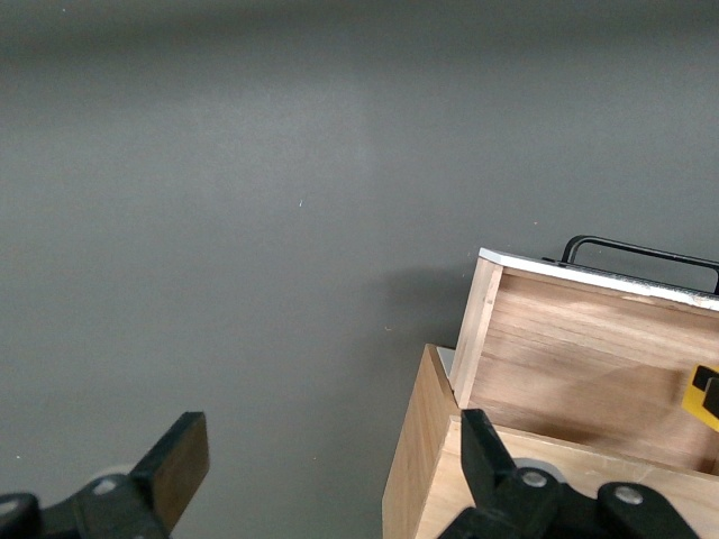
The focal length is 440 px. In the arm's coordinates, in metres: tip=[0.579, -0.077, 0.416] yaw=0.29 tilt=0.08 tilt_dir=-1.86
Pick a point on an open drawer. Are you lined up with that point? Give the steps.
Open drawer: at (584, 349)
Going straight down, the gripper lands at: (369, 270)
Gap right in the picture: about 0.229 m
Gap up in the picture: about -0.071 m
Picture right, in the arm's axes = (cos(yaw), sin(yaw)) = (cos(0.29), sin(0.29)) = (0.958, 0.286)
Picture up, in the arm's axes = (-sin(yaw), cos(yaw)) = (-0.286, 0.958)
Move = gap right * picture right + gap up * picture up = 0.229 * (0.958, 0.286) + (-0.071) * (-0.286, 0.958) = (0.240, -0.003) m
Target = tip + move = (0.579, -0.077) + (0.240, -0.003) = (0.819, -0.080) m
Length of the move = sqrt(0.240^2 + (-0.003)^2) = 0.240 m
Lined up (within 0.02 m)? 0.240 >= 0.02, so no
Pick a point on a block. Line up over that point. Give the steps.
Block: at (698, 394)
Going straight down, the gripper lands at: (369, 270)
Gap right in the picture: about 0.327 m
Gap up in the picture: about -0.106 m
Picture right, in the arm's axes = (cos(yaw), sin(yaw)) = (cos(0.29), sin(0.29)) = (0.958, 0.286)
Picture up, in the arm's axes = (-sin(yaw), cos(yaw)) = (-0.286, 0.958)
Move = gap right * picture right + gap up * picture up = 0.327 * (0.958, 0.286) + (-0.106) * (-0.286, 0.958) = (0.344, -0.008) m
Target = tip + move = (0.579, -0.077) + (0.344, -0.008) = (0.923, -0.085) m
Length of the move = sqrt(0.344^2 + (-0.008)^2) = 0.344 m
Already lined up (within 0.02 m)? 0.344 >= 0.02, so no
